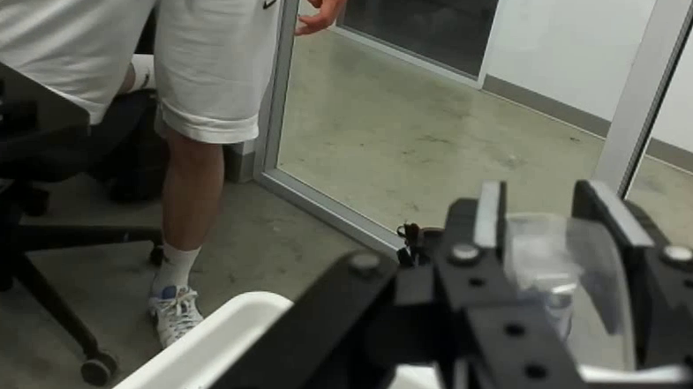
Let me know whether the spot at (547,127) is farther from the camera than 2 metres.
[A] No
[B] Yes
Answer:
B
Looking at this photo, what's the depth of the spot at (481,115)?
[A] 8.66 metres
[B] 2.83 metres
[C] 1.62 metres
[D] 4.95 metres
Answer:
B
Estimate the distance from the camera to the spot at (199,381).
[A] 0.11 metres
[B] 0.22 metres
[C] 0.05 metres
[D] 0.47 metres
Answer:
D
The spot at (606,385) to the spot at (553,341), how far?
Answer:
0.01 metres
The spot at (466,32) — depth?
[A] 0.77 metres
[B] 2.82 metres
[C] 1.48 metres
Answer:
B
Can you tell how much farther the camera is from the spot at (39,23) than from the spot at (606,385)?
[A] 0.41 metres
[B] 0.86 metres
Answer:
B
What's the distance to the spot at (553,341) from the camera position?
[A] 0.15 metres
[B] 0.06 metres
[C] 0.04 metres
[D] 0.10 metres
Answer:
D
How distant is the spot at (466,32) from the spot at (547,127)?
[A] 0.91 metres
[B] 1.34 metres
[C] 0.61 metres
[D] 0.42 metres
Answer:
C
